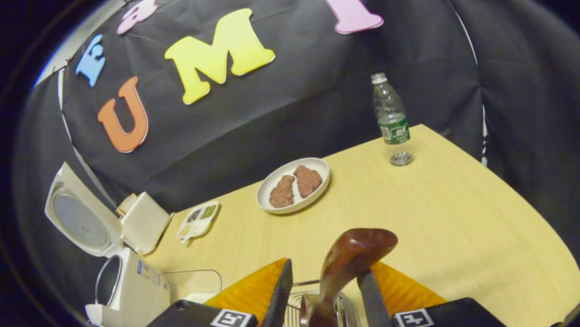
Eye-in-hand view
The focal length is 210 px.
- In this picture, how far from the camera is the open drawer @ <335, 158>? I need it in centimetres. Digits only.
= not in this picture
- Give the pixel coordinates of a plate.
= <293, 185>
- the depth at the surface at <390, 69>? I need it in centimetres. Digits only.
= 56.8
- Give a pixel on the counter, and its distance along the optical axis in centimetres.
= <457, 220>, 22.4 cm
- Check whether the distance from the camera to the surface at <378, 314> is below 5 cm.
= no
